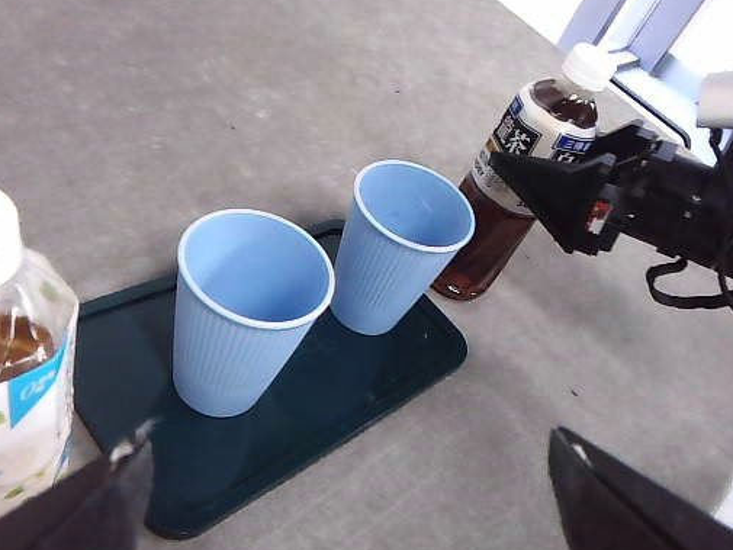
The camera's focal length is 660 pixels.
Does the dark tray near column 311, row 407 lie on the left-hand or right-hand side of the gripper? Left, as far as I can tell.
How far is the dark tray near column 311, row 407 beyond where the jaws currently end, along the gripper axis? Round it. That'd be 27 centimeters.
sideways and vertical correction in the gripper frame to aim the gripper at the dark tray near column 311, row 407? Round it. The gripper should go 3 centimeters to the left and 15 centimeters down.
